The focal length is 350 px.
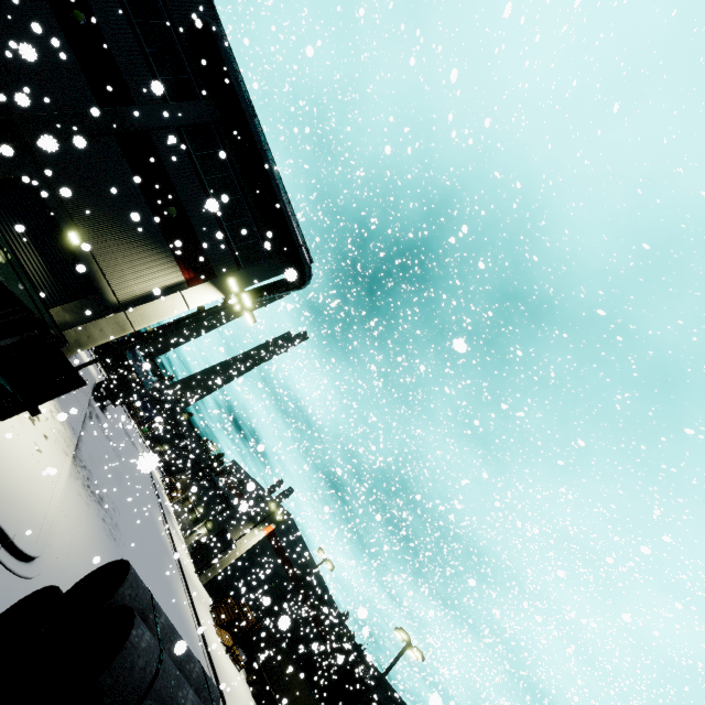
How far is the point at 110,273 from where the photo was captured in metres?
15.5

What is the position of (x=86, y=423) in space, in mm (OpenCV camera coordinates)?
(-20506, 5477, 27172)

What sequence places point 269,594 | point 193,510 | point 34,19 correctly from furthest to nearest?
point 193,510 > point 269,594 > point 34,19

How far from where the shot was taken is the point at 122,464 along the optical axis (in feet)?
108

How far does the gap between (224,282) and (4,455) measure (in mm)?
10762

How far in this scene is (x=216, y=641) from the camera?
26297 mm

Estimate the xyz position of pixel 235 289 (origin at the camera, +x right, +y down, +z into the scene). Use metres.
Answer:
(-5.90, -3.19, 17.73)

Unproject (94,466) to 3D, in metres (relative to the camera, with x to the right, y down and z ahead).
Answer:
(-16.00, 7.06, 21.83)

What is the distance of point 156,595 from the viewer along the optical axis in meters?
19.1

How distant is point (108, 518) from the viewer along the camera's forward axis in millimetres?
18484

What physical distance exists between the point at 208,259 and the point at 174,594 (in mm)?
21865

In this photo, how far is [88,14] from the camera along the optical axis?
14805mm

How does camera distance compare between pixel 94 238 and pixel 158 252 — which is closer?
pixel 94 238

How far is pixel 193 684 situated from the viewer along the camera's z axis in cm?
421

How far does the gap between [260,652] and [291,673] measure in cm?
452

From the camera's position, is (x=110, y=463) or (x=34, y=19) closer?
(x=34, y=19)

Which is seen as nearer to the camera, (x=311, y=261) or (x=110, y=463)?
(x=311, y=261)

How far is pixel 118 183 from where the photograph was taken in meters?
15.6

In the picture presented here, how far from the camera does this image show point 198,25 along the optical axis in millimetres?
7578

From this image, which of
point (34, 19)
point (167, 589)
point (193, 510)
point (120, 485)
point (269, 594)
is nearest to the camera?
point (34, 19)

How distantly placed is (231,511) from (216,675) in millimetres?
27540

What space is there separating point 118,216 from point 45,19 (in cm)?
765

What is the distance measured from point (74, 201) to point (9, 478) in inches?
439
